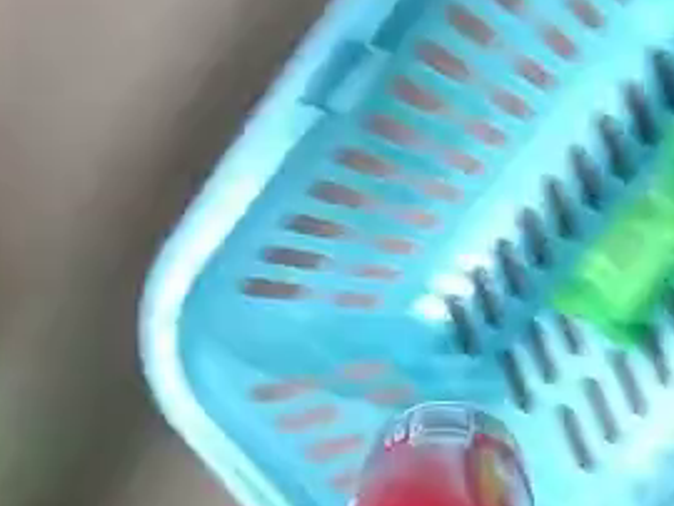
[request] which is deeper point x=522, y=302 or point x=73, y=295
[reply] My answer is point x=73, y=295.
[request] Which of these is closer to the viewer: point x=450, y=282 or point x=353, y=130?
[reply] Should be point x=353, y=130.
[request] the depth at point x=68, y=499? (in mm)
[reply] It's 709 mm away.
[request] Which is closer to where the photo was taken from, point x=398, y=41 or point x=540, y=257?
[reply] Going with point x=398, y=41.
